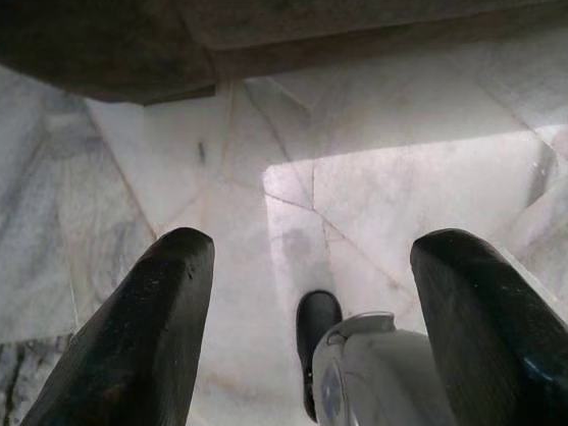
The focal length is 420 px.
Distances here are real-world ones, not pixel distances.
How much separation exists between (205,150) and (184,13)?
0.34 meters

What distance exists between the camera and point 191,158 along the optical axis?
66.5cm

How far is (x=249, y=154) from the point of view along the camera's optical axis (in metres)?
0.66

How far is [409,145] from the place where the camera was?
654 mm

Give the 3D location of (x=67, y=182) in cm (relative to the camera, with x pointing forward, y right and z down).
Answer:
(67.3, -35.0, -4.9)

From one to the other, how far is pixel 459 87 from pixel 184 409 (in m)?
0.70

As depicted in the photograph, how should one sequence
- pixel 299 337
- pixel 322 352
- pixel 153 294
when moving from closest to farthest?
pixel 153 294
pixel 322 352
pixel 299 337

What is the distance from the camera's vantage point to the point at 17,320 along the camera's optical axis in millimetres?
657

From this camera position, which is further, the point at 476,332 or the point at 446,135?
the point at 446,135

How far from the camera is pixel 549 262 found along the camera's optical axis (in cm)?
63.7

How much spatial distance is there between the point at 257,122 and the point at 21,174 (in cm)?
39.5

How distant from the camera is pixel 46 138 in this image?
2.235 ft

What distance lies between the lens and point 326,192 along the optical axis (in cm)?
65.2

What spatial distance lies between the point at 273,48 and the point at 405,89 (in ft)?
1.06

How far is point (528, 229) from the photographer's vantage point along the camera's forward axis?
25.22 inches

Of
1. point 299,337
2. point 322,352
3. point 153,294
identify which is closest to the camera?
point 153,294

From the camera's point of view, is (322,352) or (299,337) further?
(299,337)

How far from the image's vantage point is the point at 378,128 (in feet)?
2.16

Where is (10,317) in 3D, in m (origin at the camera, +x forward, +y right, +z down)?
(0.658, -0.436, 0.167)

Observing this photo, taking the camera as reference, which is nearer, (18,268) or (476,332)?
(476,332)

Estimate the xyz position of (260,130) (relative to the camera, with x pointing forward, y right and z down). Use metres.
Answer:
(0.664, -0.037, -0.131)

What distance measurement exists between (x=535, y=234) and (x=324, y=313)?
352 mm

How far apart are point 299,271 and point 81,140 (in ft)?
1.35
